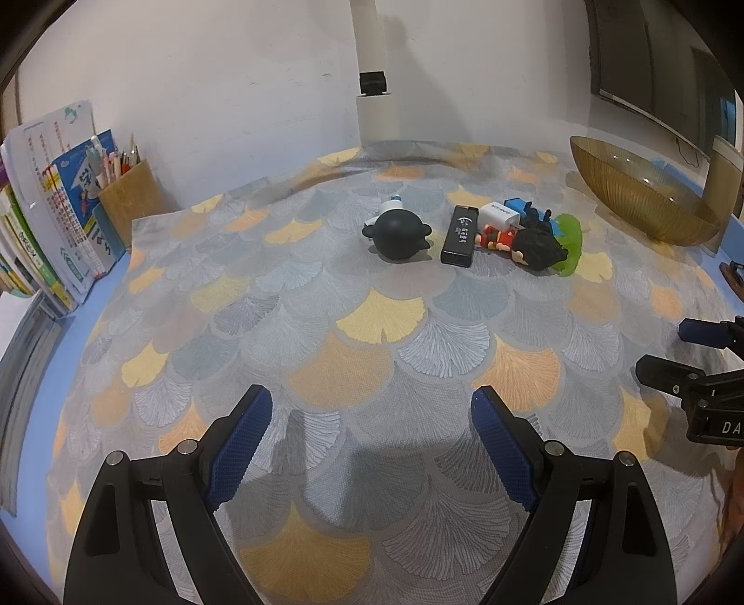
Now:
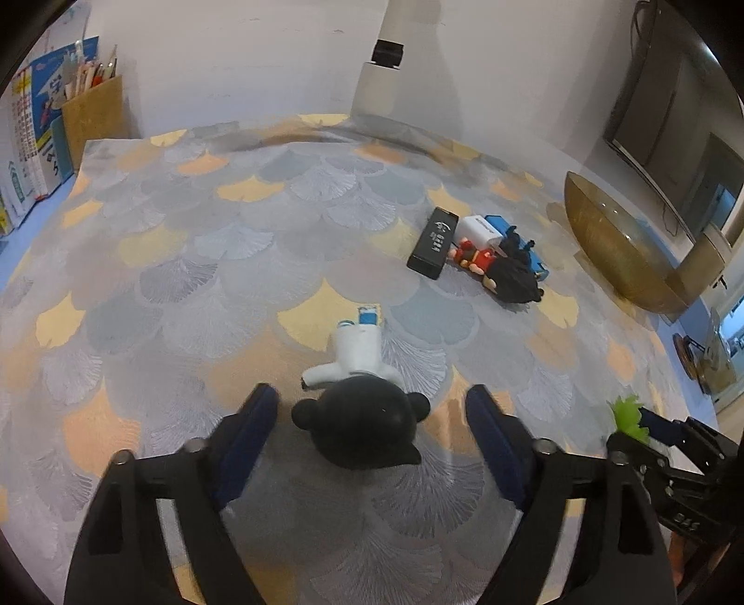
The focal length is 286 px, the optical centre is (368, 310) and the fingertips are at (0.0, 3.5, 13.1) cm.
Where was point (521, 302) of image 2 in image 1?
[550, 266]
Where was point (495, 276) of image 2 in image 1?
[520, 247]
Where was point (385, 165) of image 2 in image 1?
[405, 182]
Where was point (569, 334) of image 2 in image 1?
[607, 288]
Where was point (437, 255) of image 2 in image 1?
[464, 246]
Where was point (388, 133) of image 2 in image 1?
[401, 153]
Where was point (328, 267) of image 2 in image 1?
[374, 278]
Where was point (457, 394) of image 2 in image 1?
[503, 358]
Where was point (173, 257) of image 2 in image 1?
[240, 297]
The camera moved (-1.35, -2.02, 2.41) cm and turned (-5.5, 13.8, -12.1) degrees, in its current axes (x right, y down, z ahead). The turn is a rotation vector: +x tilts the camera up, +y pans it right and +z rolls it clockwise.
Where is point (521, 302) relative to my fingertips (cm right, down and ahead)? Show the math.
In image 1: (550, 266)
Lens distortion: too large to triangulate
Estimated depth: about 18.2 cm
Right of the camera: about 10.8 cm
Down from the camera: about -0.5 cm
From the fingertips = (right, down, depth) - fingertips = (10.8, -0.5, 18.2) - (0.0, 3.5, 13.1) = (10.8, -4.0, 5.1) cm
Would the fingertips close on that exact spot? no
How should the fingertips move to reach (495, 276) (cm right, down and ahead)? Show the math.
In image 1: (520, 247)
Lens distortion: too large to triangulate
Estimated depth: about 18.4 cm
Right of the camera: about 8.8 cm
Down from the camera: about -2.3 cm
From the fingertips = (right, down, depth) - fingertips = (8.8, -2.3, 18.4) - (0.0, 3.5, 13.1) = (8.8, -5.8, 5.3) cm
Would the fingertips close on that exact spot? no
